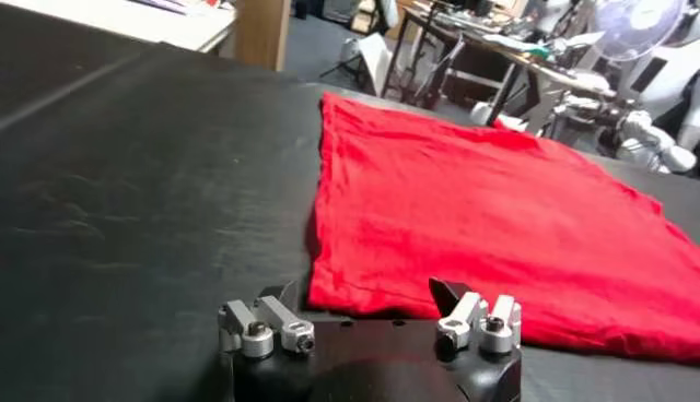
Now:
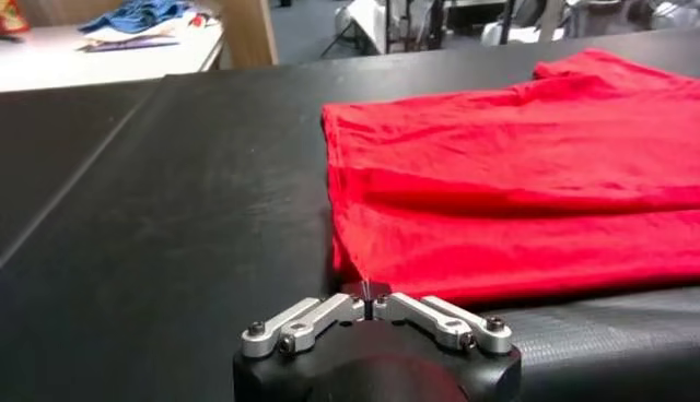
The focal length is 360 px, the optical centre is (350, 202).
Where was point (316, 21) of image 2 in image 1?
[324, 41]
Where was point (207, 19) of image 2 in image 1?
[222, 1]
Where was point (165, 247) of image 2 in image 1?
[94, 253]
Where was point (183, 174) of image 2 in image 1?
[146, 163]
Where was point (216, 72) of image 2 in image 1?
[215, 58]
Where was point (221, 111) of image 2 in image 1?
[212, 104]
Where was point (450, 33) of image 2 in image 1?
[443, 97]
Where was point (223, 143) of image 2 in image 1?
[205, 141]
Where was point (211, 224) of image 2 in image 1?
[163, 239]
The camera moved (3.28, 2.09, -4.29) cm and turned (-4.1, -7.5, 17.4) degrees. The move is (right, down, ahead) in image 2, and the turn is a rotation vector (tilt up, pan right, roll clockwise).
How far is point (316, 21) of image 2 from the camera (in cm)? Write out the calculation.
Same point in image 1: (324, 41)
Lens distortion: small
With the camera's turn undone = (324, 41) rotated by (4.1, 7.5, -17.4) degrees = (318, 20)
Shift in x = 318 − 316 = 2 px, too small to triangulate
Estimated depth ≈ 431.9 cm
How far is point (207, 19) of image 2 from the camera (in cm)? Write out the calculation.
Same point in image 1: (222, 1)
Lens distortion: small
With the camera's turn undone = (222, 1) rotated by (4.1, 7.5, -17.4) degrees = (212, 18)
Shift in x = 212 − 207 = 5 px, too small to triangulate
Estimated depth ≈ 93.6 cm
